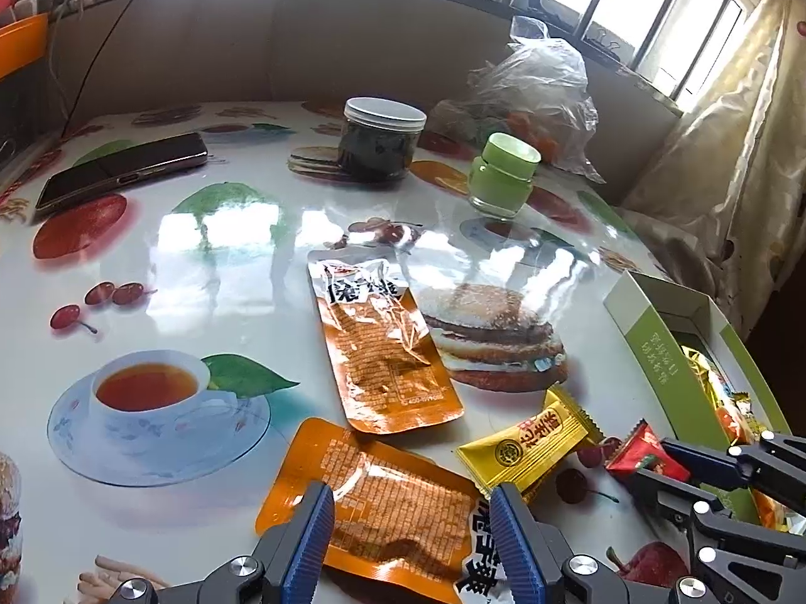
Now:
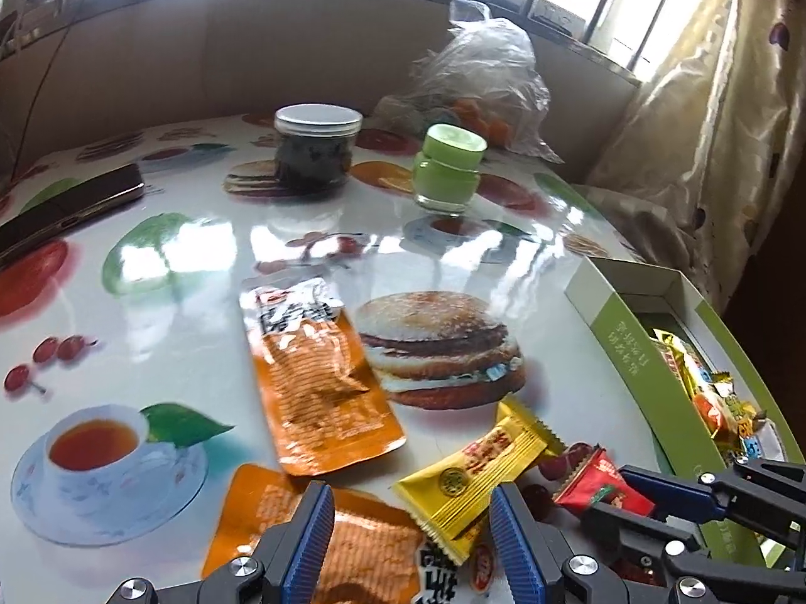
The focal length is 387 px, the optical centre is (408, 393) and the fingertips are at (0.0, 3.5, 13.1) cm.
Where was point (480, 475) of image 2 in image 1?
[533, 449]
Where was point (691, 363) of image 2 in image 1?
[715, 379]
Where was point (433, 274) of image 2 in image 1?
[485, 270]
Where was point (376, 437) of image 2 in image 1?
[436, 407]
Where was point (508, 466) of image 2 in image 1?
[557, 444]
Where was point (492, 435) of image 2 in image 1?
[543, 415]
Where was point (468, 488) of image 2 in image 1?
[522, 459]
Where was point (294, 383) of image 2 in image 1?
[362, 349]
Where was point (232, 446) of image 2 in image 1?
[297, 401]
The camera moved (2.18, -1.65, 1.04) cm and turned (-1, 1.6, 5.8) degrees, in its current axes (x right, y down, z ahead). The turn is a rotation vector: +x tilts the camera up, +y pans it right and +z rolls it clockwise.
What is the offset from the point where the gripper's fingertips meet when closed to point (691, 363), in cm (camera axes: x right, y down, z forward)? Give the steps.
Same point in image 1: (715, 379)
Lens distortion: too large to triangulate
Depth by eye ≈ 22.0 cm
Right of the camera ≈ 20.1 cm
Down from the camera ≈ -2.1 cm
From the fingertips = (right, down, depth) - fingertips = (20.1, -2.1, 22.0) - (0.0, 3.5, 13.1) = (20.1, -5.6, 8.9) cm
If I closed now, would that point be between the fingertips? no
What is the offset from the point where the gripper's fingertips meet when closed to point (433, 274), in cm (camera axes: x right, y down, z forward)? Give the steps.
Same point in image 1: (485, 270)
Lens distortion: too large to triangulate
Depth by eye ≈ 24.1 cm
Right of the camera ≈ 1.6 cm
Down from the camera ≈ -7.6 cm
From the fingertips = (right, down, depth) - fingertips = (1.6, -7.6, 24.1) - (0.0, 3.5, 13.1) = (1.6, -11.1, 11.0) cm
If I closed now, would that point be between the fingertips? no
